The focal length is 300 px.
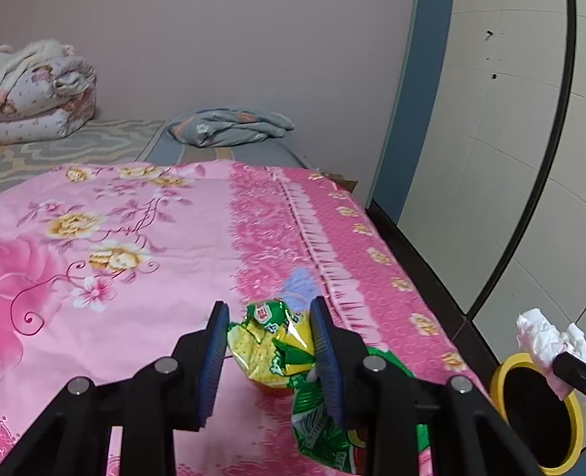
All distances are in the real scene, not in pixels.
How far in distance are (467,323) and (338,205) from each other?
823mm

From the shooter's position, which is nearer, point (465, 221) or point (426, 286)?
point (465, 221)

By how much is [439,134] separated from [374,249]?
1.05m

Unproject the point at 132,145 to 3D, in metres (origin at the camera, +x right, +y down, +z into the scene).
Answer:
(-0.634, -0.372, 1.015)

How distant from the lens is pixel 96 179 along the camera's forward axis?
588mm

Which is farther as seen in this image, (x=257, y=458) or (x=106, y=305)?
(x=106, y=305)

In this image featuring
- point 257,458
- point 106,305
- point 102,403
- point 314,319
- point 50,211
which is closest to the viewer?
point 102,403

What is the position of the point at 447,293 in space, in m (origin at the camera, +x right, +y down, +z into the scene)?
(0.695, 0.245, 1.181)

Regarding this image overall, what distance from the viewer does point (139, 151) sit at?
3.159ft

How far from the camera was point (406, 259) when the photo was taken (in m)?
1.52

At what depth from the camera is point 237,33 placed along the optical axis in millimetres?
1305

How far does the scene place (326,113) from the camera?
1632 mm

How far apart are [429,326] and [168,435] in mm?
428

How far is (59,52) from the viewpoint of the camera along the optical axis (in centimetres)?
87.2

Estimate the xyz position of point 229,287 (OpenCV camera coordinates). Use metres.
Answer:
(-0.084, 0.066, 0.383)

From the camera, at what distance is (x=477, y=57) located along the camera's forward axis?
36.88 inches

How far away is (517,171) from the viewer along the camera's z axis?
826 mm

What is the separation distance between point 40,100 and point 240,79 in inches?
41.45

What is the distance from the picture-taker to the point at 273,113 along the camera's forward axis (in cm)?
146.5

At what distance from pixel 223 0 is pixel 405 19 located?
1.08m

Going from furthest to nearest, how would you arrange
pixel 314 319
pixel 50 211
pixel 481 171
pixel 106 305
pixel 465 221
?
pixel 465 221
pixel 481 171
pixel 50 211
pixel 106 305
pixel 314 319

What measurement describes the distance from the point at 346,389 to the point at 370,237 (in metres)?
0.55
